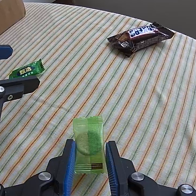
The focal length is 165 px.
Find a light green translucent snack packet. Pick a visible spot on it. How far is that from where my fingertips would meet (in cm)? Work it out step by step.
Where the fingertips would meet: pixel (90, 148), depth ~ 12.9 cm
Light green translucent snack packet: pixel (89, 145), depth ~ 12.3 cm
Ahead = object depth - fingertip depth = 12.3 - 12.9 = -0.6 cm
Right of the fingertips ~ 0.0 cm
Down from the fingertips ~ -0.4 cm
Distance = sqrt(ahead**2 + right**2 + down**2) = sqrt((-0.6)**2 + 0.0**2 + (-0.4)**2) = 0.7 cm
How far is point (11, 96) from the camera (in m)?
0.128
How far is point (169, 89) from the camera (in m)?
0.163
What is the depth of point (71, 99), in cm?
16.7
